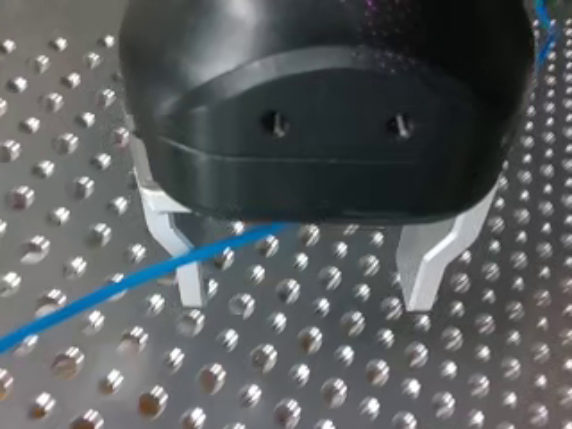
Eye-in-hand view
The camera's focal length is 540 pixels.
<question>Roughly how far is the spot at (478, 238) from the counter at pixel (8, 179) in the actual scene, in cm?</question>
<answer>Straight line: 19.3 centimetres.</answer>
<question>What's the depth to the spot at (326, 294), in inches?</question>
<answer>Approximately 8.1 inches.</answer>
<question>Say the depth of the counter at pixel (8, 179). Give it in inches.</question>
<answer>Roughly 7.4 inches.</answer>
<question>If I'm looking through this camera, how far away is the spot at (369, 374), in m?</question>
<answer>Depth: 0.197 metres.</answer>
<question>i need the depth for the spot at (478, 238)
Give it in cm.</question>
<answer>It's about 24.7 centimetres away.</answer>
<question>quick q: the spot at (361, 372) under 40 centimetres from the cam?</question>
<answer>yes</answer>
